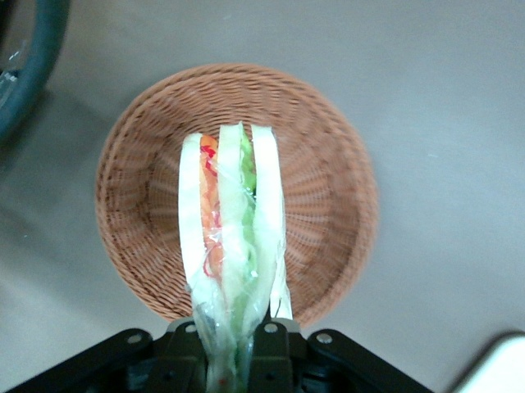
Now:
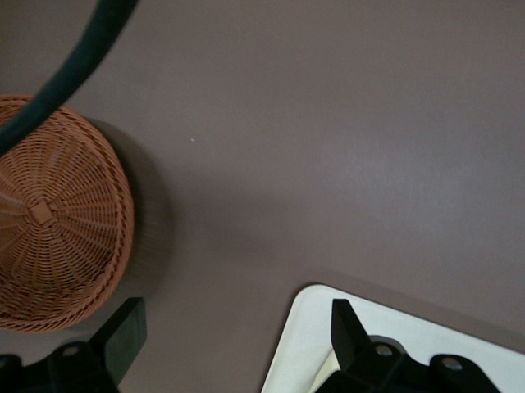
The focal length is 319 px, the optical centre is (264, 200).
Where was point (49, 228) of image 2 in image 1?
hidden
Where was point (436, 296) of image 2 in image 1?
out of view
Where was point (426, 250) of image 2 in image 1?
out of view
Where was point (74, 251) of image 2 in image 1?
hidden
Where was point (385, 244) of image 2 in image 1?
out of view
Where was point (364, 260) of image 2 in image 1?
out of view
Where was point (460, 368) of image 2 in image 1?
on the gripper
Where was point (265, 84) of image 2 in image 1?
out of view
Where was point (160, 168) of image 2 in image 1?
[384, 179]
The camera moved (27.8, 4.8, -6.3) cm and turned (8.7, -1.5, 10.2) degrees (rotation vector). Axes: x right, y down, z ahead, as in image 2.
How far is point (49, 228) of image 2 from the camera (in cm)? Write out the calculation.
In image 1: hidden, so can't triangulate
Depth ≈ 42.1 cm
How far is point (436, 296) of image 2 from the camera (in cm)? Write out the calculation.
In image 1: out of view, so can't triangulate
Depth ≈ 39.1 cm
